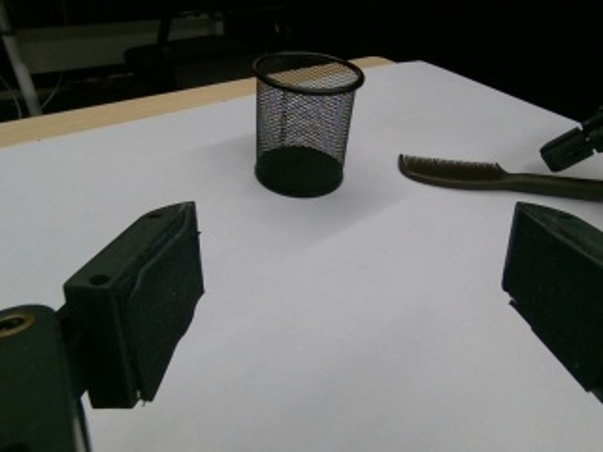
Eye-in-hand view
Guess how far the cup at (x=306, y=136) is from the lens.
32.4cm

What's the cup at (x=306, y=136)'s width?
7.5cm

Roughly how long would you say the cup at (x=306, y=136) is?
12.7cm

